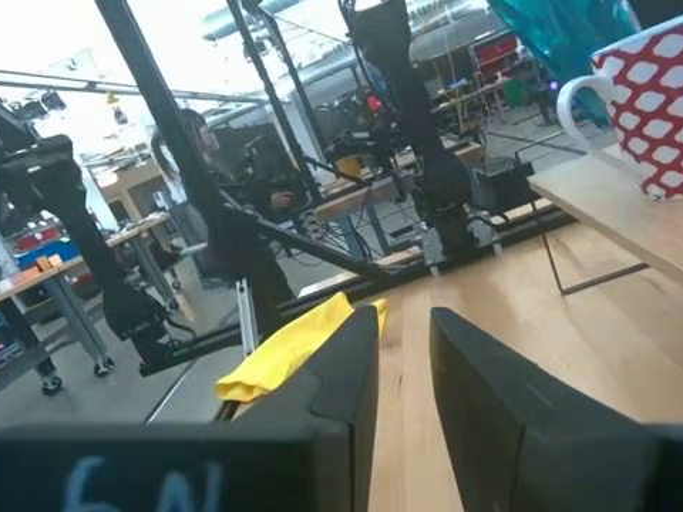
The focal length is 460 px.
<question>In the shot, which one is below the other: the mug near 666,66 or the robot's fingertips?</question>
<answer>the robot's fingertips</answer>
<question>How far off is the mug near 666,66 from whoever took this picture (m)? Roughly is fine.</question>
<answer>0.27</answer>
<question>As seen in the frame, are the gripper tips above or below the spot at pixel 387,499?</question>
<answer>above</answer>
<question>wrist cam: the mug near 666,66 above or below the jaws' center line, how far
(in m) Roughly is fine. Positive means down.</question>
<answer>-0.06</answer>
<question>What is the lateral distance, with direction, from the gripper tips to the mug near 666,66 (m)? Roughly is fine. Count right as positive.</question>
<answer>+0.17</answer>
